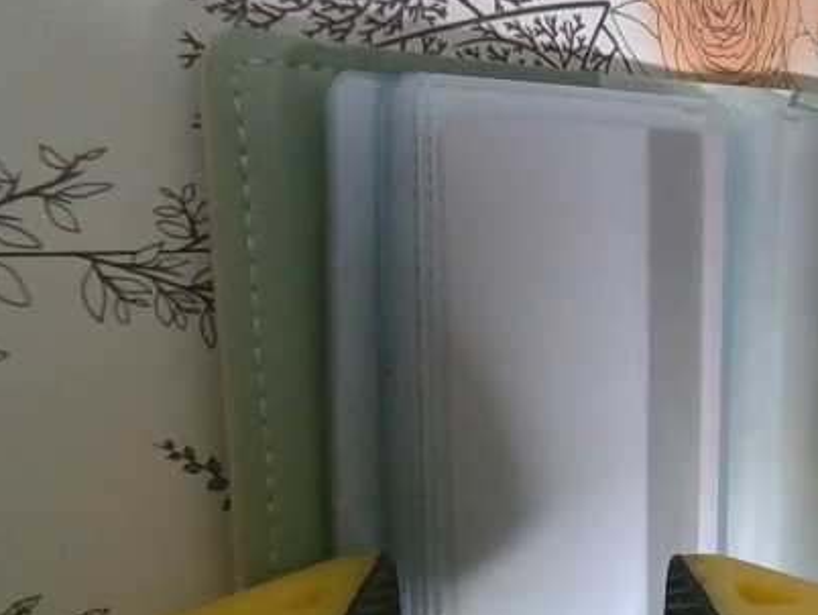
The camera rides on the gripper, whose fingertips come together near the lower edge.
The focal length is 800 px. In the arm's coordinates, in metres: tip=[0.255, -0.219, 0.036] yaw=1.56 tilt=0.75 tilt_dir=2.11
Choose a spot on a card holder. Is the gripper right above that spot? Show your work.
Card holder: at (552, 361)
Spot straight below the gripper: (487, 565)
Error right in the picture ≈ 0.011 m
Error up in the picture ≈ 0.025 m
Picture right, in the arm's axes = (cos(yaw), sin(yaw)) = (cos(1.56), sin(1.56)) = (0.011, 1.000)
Picture up, in the arm's axes = (-sin(yaw), cos(yaw)) = (-1.000, 0.011)
Move = error right × picture right + error up × picture up = 0.011 × (0.011, 1.000) + 0.025 × (-1.000, 0.011) = (-0.025, 0.011) m
Target = tip + move = (0.255, -0.219) + (-0.025, 0.011) = (0.230, -0.208) m
Length of the move = √((-0.025)² + 0.011²) = 0.027 m
Lined up (within 0.02 m)? 0.027 ≥ 0.02, so no
